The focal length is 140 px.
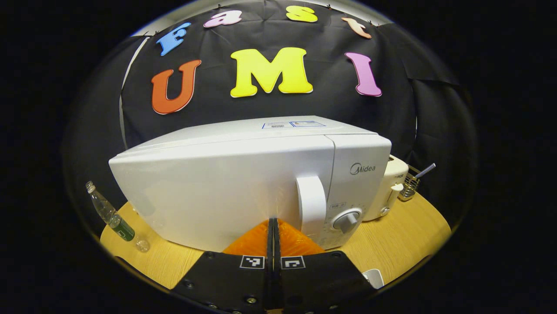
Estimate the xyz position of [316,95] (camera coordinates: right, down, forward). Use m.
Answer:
(0.163, -0.302, 0.506)

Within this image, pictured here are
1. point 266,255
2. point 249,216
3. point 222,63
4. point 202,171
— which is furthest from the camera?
point 222,63

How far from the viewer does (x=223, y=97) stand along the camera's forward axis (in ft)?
1.573

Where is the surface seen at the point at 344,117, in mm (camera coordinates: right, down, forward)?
(294, -207, 531)

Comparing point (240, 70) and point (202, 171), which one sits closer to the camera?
point (202, 171)

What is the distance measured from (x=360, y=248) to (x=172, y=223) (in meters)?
0.329

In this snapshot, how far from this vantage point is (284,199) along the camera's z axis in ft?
0.389

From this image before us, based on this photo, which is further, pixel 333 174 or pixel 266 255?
pixel 333 174

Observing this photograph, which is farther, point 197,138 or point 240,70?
point 240,70

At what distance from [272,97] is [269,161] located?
1.602 ft

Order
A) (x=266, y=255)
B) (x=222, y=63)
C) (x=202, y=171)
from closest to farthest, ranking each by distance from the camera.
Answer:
(x=266, y=255) < (x=202, y=171) < (x=222, y=63)

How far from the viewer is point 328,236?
159mm

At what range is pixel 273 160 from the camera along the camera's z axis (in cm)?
10.2

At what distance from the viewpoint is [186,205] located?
0.120 m

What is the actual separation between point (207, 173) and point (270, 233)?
0.078 meters

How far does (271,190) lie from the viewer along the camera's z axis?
0.372 ft

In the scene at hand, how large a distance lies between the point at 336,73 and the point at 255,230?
0.682 metres

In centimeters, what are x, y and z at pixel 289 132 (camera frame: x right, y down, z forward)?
(1.1, -2.8, 12.6)

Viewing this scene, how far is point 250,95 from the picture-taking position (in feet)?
1.611

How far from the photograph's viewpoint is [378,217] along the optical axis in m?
0.240

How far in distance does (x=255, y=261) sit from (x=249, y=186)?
67 mm

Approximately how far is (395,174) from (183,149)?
1.015 ft

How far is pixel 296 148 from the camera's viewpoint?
9.9 centimetres
